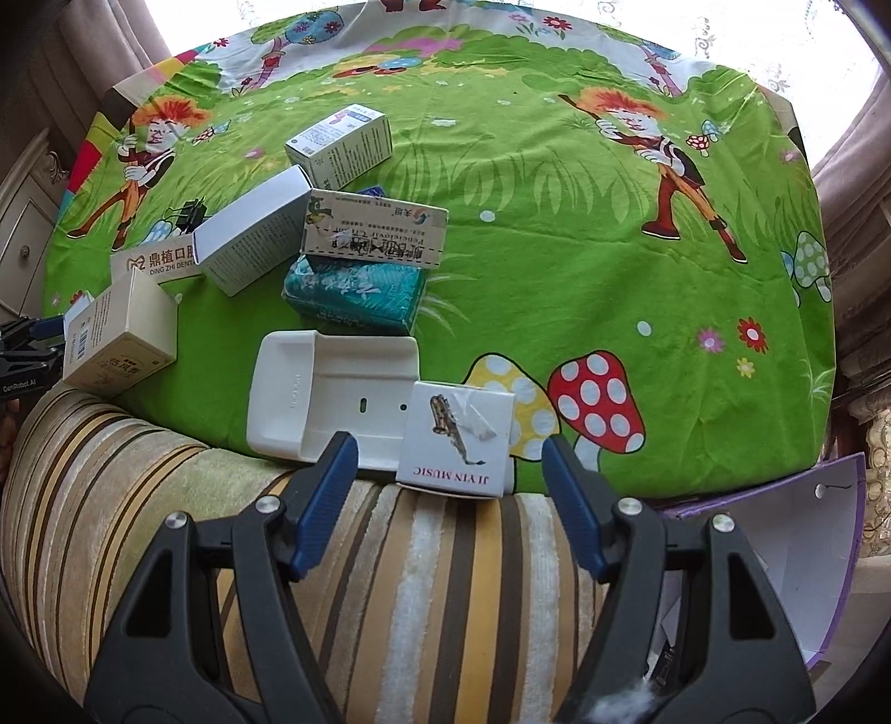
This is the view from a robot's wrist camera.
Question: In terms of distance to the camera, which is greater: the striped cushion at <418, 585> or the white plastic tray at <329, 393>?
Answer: The white plastic tray

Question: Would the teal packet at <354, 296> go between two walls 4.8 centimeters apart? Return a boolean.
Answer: True

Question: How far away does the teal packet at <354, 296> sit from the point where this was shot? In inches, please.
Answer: About 6.3 inches

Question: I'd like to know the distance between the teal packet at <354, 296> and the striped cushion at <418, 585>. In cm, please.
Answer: About 12.9 centimeters

